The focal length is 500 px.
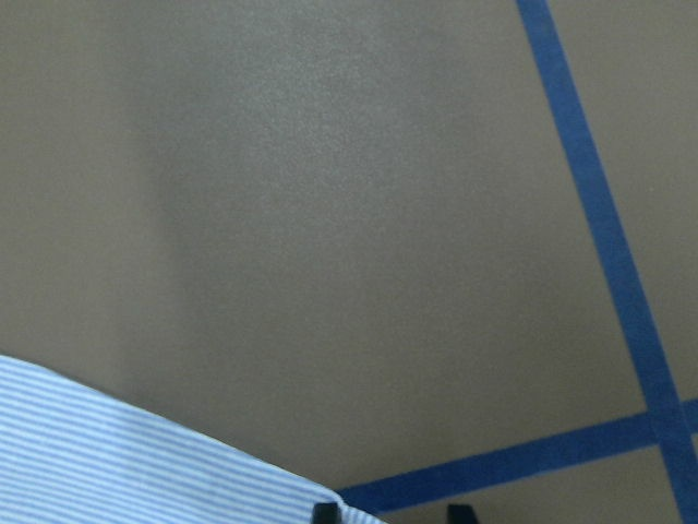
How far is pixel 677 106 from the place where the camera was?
6.70 inches

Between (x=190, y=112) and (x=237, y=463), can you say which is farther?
(x=190, y=112)

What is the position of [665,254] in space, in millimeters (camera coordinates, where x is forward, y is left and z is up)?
(163, -102, 2)

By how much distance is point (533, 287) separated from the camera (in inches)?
6.46

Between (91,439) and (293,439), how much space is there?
2.57 inches

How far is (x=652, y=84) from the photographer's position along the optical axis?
0.17 meters

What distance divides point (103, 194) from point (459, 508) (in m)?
0.16

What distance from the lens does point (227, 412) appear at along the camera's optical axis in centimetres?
16.3

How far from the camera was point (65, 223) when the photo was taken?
0.575ft

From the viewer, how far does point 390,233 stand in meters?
0.17

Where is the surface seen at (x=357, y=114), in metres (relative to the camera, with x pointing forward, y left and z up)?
(0.175, -0.002, 0.051)

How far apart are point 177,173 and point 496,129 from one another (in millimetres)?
111

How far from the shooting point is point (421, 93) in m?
0.17

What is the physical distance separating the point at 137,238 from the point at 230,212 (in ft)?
0.11

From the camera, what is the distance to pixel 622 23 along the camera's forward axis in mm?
175

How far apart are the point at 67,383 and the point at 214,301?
0.06m

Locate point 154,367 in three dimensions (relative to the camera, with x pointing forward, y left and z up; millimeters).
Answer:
(167, 65, -35)

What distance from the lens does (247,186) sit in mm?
174

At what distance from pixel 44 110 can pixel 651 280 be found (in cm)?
21.7
